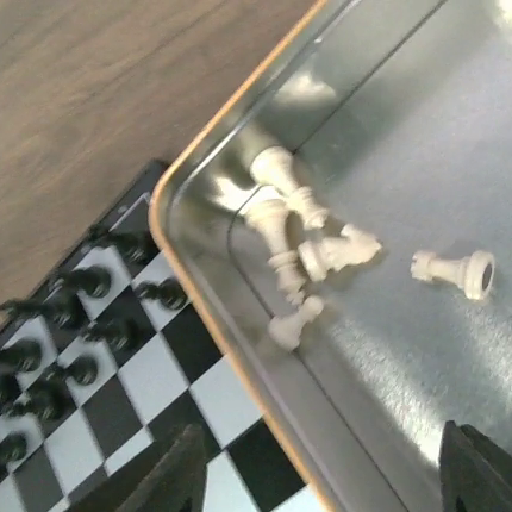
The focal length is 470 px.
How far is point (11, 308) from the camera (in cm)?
21.9
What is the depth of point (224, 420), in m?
0.20
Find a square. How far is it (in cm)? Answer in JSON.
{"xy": [273, 481], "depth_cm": 18.8}
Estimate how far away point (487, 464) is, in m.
0.07
